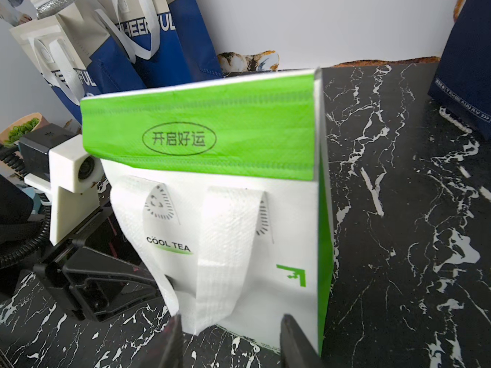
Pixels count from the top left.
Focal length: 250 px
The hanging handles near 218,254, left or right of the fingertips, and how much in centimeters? Left: 0.8 centimeters
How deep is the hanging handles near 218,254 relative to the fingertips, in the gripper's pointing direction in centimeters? 3.4 centimeters
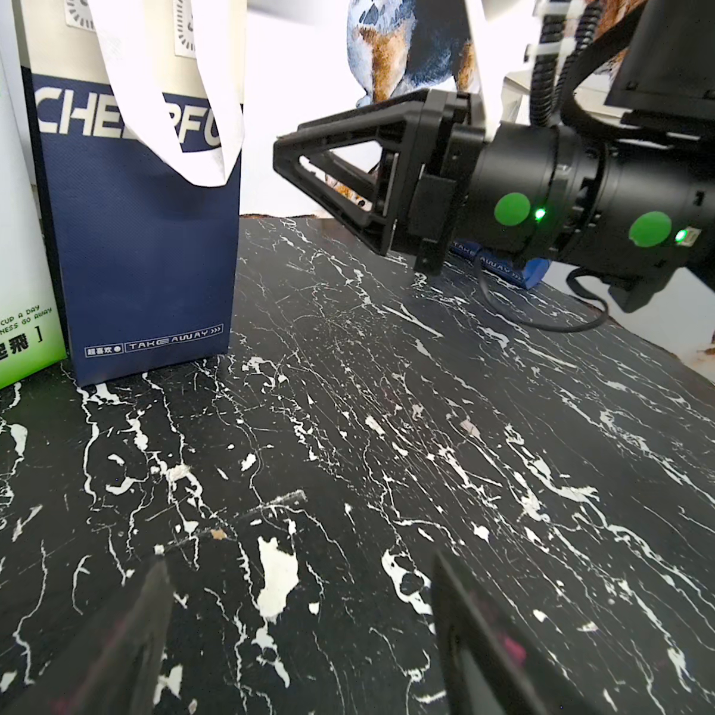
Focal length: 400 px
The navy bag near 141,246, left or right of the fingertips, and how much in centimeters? Left: 10.3 centimeters
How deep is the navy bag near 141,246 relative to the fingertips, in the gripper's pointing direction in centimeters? 19.2 centimeters
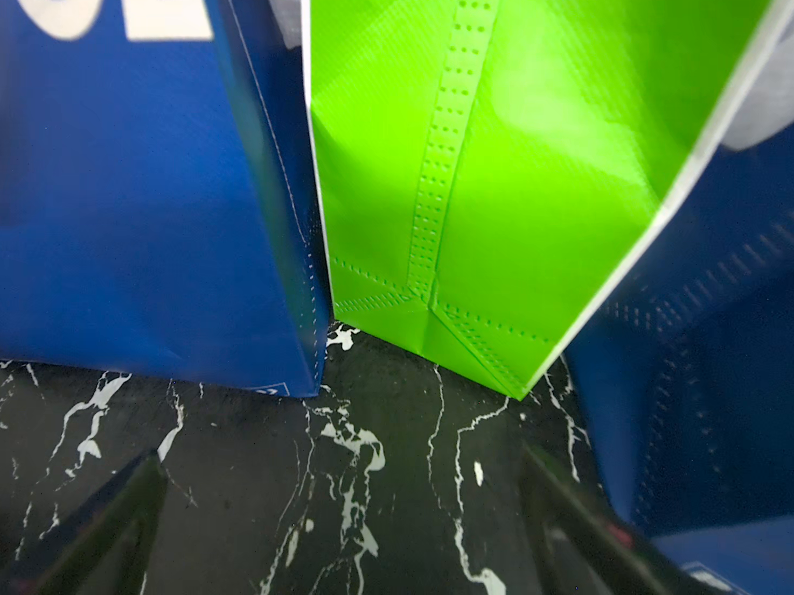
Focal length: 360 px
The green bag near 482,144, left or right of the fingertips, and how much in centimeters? Right: 3.5 centimeters
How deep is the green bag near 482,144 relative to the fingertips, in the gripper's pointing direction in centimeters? 3.1 centimeters
